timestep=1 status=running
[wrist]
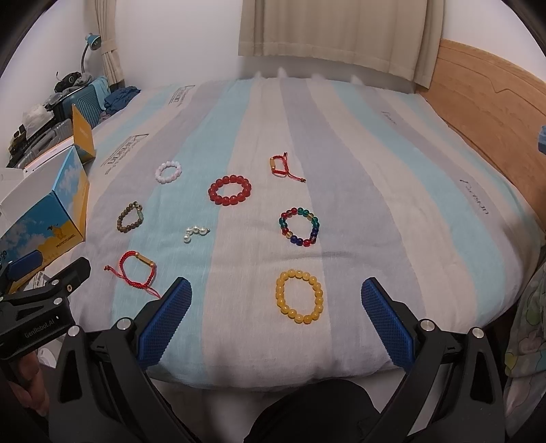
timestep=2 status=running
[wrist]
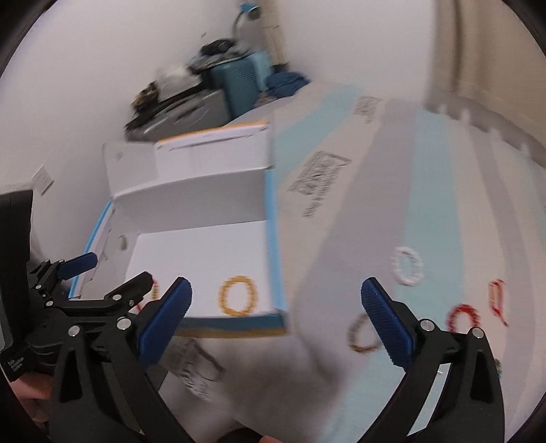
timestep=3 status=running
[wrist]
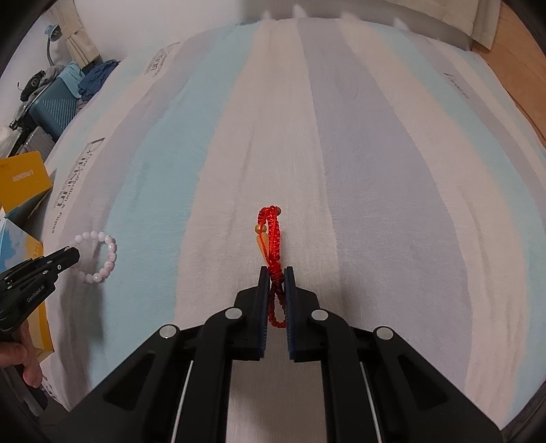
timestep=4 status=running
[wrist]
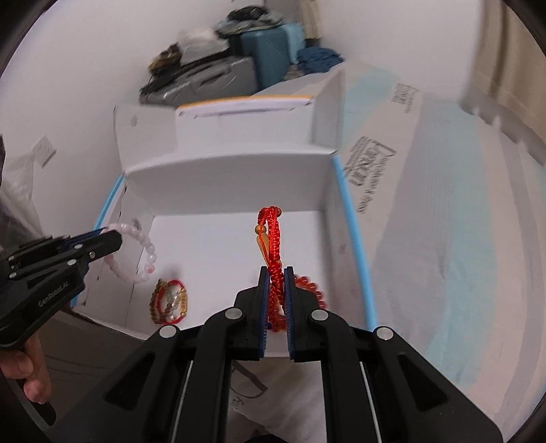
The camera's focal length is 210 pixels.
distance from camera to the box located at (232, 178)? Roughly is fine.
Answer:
29 centimeters
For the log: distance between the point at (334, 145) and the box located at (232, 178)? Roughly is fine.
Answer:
15 centimeters
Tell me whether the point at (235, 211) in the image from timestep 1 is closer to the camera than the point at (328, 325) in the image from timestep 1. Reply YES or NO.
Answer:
NO
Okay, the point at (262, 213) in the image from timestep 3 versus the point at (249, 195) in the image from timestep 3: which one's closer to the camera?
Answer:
the point at (262, 213) in the image from timestep 3
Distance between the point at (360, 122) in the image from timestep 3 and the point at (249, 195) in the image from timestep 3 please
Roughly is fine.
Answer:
20 centimeters
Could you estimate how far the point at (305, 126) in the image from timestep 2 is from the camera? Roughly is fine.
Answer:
71 centimeters
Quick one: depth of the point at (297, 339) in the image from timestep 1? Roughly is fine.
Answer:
21 centimeters
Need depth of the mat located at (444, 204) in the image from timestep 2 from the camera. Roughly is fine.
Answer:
40 centimeters
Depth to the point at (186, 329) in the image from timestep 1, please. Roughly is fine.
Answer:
20 centimeters
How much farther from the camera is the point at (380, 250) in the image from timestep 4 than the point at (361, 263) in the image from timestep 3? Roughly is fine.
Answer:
13 centimeters
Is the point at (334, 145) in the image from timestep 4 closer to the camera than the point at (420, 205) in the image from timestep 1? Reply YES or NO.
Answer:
YES
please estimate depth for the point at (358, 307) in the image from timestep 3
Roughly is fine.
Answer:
16 centimeters
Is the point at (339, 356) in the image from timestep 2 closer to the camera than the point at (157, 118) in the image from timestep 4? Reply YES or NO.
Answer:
YES
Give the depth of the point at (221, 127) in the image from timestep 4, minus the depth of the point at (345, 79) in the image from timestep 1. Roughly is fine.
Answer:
-63 centimeters
